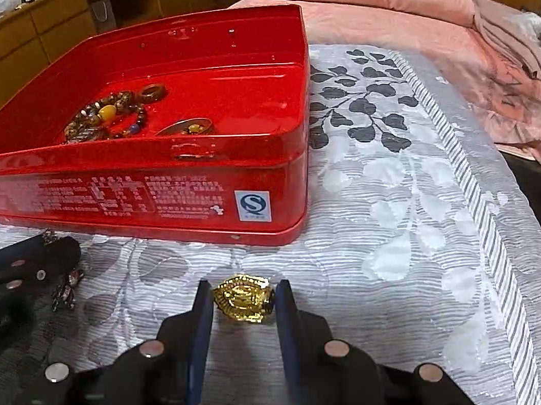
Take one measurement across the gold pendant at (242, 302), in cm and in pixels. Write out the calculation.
Physical size ~ 1.9 cm
Endpoints: (239, 321), (247, 275)
Apparent size = sqrt((247 - 239)**2 + (321 - 275)**2) = 47 px
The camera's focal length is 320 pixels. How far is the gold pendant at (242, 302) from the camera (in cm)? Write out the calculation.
Depth = focal length * physical size / apparent size = 320 * 1.9 / 47 = 12.9 cm
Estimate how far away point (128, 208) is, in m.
0.151
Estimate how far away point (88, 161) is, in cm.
13.0
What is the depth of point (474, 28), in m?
0.553
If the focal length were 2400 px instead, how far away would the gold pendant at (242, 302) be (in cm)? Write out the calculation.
Depth = focal length * physical size / apparent size = 2400 * 1.9 / 47 = 97.0 cm
